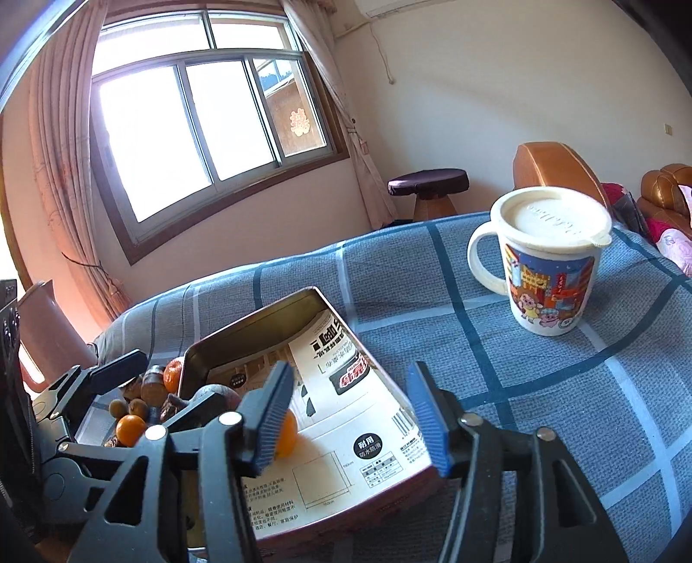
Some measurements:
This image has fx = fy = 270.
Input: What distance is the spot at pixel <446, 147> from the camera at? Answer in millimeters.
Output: 1873 mm
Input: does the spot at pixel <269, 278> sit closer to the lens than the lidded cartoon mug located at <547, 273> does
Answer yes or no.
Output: no
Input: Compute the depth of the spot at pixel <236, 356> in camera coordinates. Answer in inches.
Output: 10.0 in
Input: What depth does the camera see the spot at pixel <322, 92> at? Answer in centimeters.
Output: 170.1 cm
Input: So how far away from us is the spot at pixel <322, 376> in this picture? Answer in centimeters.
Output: 21.3 cm
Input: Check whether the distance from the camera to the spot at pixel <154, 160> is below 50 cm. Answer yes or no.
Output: no
